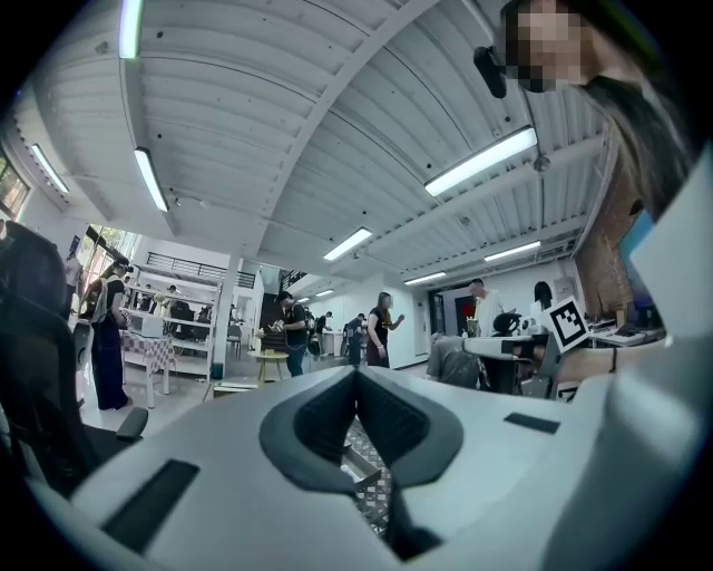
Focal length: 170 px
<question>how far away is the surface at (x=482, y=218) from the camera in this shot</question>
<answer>~239 cm</answer>
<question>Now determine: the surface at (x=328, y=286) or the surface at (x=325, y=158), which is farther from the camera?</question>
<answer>the surface at (x=328, y=286)</answer>
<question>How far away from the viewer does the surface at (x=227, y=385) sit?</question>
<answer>~48 cm</answer>
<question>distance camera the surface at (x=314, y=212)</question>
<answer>~250 cm</answer>
